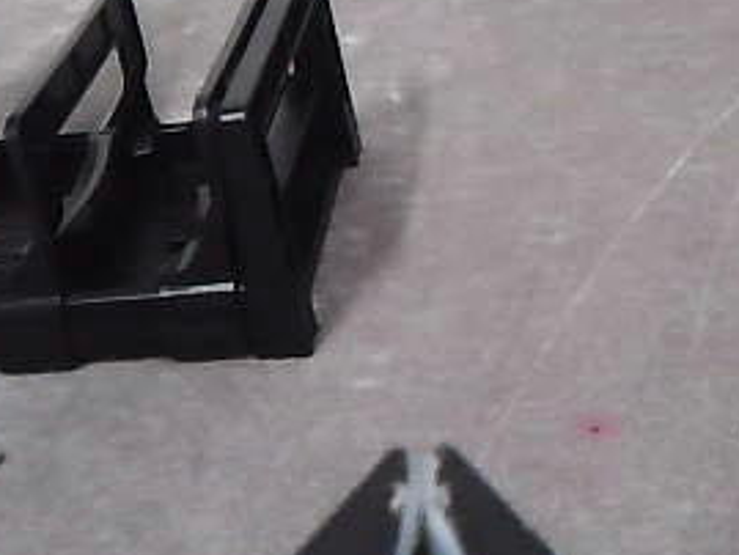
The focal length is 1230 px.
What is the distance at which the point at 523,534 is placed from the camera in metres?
0.108

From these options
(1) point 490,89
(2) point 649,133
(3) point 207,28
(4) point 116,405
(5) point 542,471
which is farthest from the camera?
(3) point 207,28

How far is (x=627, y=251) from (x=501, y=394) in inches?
2.77

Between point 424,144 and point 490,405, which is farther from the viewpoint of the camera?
point 424,144

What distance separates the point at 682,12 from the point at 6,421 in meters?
0.304

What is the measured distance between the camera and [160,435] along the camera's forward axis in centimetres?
33.6

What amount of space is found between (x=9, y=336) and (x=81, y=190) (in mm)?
59

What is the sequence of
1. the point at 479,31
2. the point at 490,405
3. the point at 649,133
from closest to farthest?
the point at 490,405
the point at 649,133
the point at 479,31

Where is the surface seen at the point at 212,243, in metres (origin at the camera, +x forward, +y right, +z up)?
(0.357, -0.045, 0.010)

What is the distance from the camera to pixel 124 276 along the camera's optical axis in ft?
1.261

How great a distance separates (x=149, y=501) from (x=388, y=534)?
22.0cm

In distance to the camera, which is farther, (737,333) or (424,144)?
(424,144)

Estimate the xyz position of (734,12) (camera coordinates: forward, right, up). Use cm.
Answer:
(48.3, 14.5, 10.5)

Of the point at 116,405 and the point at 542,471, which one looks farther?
the point at 116,405

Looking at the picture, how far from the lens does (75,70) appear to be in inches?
14.61

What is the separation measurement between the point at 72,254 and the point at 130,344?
36mm

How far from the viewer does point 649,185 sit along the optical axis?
39.3cm

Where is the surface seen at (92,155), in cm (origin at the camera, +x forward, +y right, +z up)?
(41.9, -9.3, 4.1)

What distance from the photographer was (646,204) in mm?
384

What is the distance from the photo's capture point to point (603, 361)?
0.328 metres

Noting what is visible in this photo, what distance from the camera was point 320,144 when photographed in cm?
40.6

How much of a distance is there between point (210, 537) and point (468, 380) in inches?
3.12

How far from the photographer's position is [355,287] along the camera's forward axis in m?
0.378
